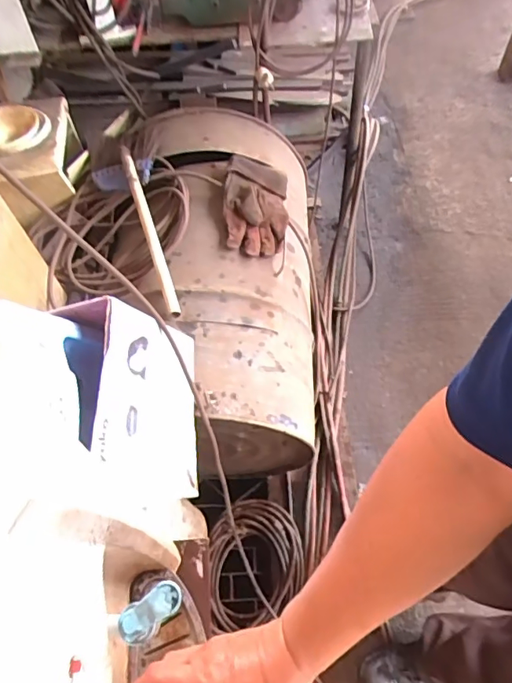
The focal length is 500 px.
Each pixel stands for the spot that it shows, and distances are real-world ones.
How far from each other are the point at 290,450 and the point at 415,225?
0.973 meters

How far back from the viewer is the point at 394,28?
209.9 cm

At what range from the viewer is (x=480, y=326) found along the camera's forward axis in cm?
151.5

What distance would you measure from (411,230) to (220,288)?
0.919 m

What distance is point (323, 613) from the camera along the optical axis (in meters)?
0.396

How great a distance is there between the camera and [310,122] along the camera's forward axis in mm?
1496

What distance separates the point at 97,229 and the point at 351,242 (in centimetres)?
84.9

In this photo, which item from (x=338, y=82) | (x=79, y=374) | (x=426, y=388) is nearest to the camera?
(x=79, y=374)

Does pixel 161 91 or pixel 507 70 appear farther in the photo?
pixel 507 70

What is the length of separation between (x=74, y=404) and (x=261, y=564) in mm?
815

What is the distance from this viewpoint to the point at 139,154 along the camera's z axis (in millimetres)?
1190

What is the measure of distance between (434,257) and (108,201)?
1057mm

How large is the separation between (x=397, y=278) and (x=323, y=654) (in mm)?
1408

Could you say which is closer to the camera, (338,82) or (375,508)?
(375,508)

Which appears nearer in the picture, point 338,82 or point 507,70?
point 338,82

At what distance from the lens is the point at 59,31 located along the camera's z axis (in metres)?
1.162

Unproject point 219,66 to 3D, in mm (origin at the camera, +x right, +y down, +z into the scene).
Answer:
(-113, -854, 1561)

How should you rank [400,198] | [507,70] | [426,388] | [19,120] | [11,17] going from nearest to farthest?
[11,17], [19,120], [426,388], [400,198], [507,70]

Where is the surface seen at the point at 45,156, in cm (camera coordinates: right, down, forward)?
(-47.7, -41.8, 113.7)

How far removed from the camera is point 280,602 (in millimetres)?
1151

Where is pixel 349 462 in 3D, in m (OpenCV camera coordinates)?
(0.247, 0.322, 1.335)

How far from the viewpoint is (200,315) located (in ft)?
3.373

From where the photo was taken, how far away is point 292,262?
3.829 feet
